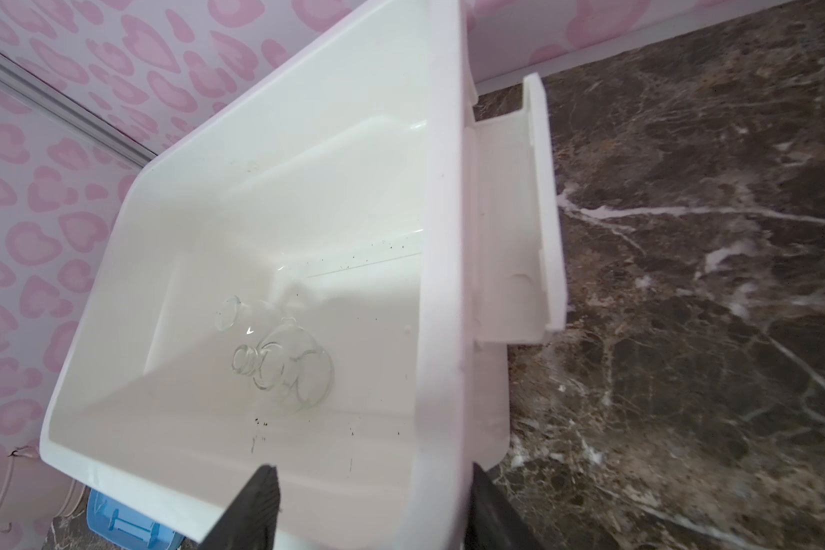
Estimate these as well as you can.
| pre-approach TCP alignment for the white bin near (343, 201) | left 15 mm, up 20 mm |
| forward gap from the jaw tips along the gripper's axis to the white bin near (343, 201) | 236 mm |
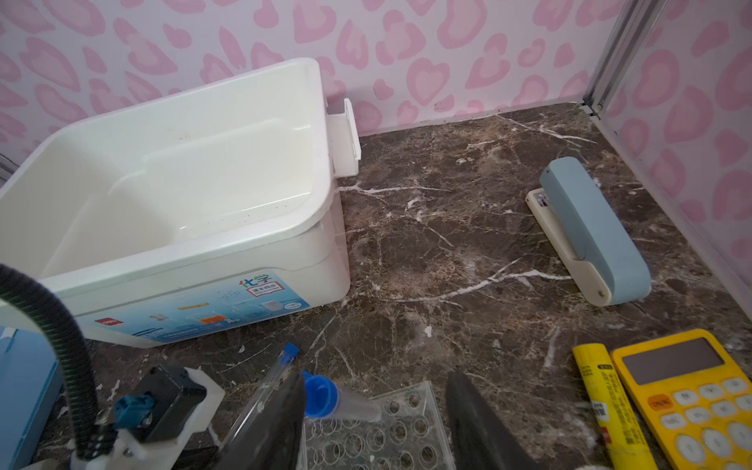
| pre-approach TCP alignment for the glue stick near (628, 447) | right 189 mm, down 130 mm |
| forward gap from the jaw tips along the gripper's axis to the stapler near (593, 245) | 159 mm |
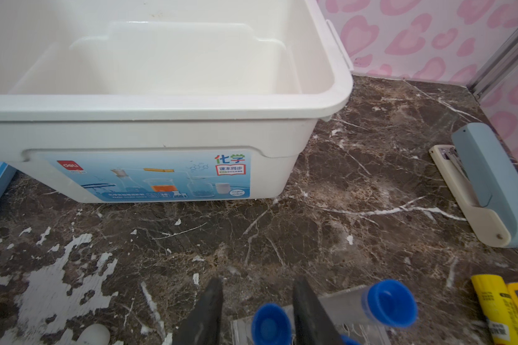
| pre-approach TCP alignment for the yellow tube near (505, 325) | right 243 mm, down 130 mm |
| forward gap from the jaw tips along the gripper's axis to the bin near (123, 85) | 305 mm |
